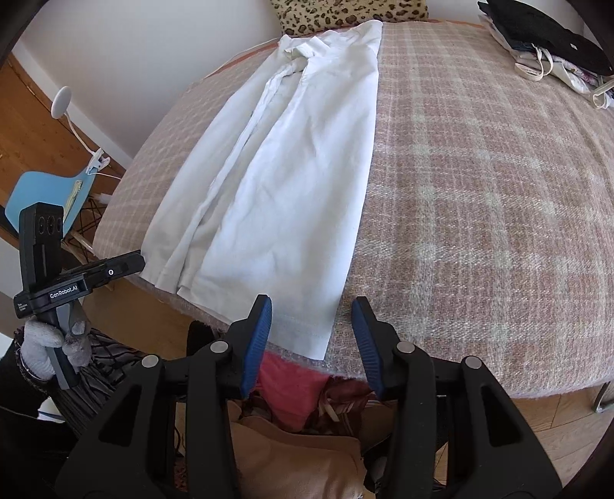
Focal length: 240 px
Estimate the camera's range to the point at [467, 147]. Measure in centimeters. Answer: That's 13.2 cm.
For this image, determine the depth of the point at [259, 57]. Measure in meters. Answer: It's roughly 0.401 m from the lens.
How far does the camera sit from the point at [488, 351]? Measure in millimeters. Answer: Estimated at 87 mm.
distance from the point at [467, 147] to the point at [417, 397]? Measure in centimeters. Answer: roughly 16.1 cm
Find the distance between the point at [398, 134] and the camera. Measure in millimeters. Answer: Estimated at 164 mm.
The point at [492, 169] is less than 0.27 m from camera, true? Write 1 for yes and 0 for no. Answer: 1
